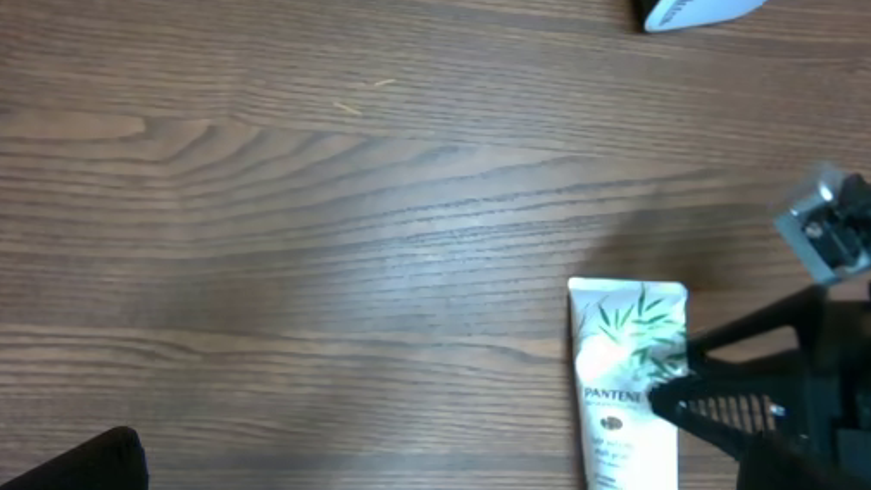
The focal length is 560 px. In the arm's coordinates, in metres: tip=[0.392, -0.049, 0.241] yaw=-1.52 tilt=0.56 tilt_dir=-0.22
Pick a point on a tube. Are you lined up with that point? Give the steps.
Tube: pixel (628, 321)
Spot straight below the gripper: (364, 350)
Error right in the image ≈ 0.159 m
Error up in the image ≈ 0.019 m
Image right, in the arm's axes = (cos(yaw), sin(yaw)) = (cos(-1.52), sin(-1.52)) = (0.051, -0.999)
Image up, in the arm's axes = (-sin(yaw), cos(yaw)) = (0.999, 0.051)
Move = error right · image right + error up · image up = 0.159 · (0.051, -0.999) + 0.019 · (0.999, 0.051) = (0.027, -0.158) m
Goal = tip + move = (0.392, -0.049) + (0.027, -0.158) = (0.419, -0.207) m
Distance to move = √(0.027² + (-0.158)²) = 0.160 m
Lined up (within 0.02 m)? 0.160 ≥ 0.02, so no
